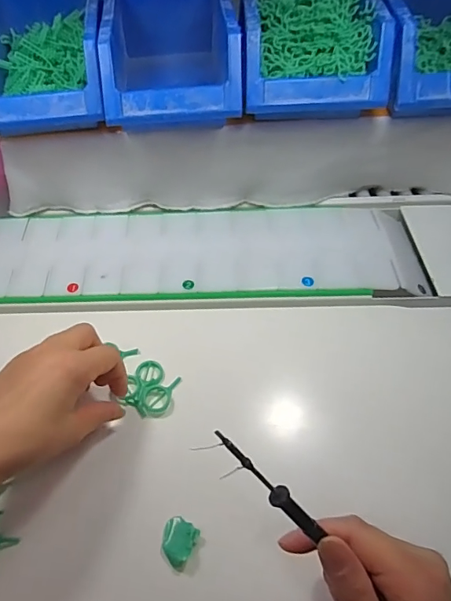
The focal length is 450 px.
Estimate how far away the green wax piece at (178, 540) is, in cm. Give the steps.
Endpoints: (191, 523), (171, 567)
Actual span ≈ 3.3 cm
Span in pixels = sqrt((191 - 171)^2 + (567 - 523)^2) = 48 px
Depth = focal length * actual span / span in pixels = 450 * 3.3 / 48 = 30.9 cm
